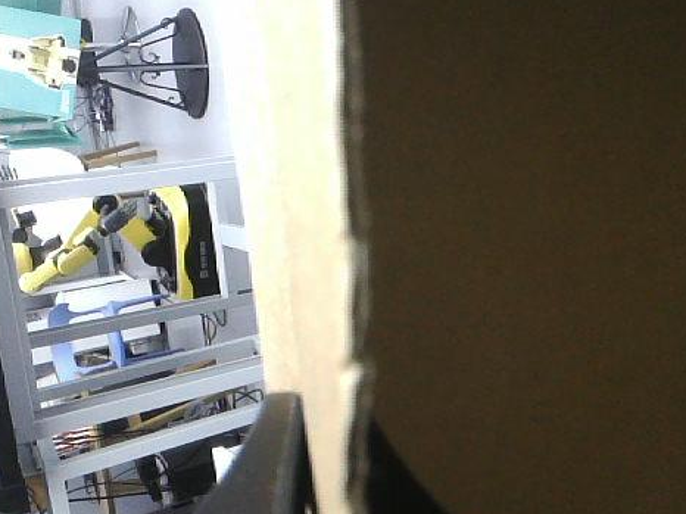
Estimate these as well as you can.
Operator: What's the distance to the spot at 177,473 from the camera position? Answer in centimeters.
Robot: approximately 260.3cm
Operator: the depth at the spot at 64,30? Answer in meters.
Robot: approximately 3.464m
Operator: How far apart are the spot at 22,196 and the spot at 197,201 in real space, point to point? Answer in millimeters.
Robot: approximately 1546mm
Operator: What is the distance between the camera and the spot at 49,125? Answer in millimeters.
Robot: approximately 3523mm
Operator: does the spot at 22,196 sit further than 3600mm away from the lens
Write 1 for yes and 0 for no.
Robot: 0
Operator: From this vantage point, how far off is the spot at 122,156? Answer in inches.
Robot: approximately 173.0in
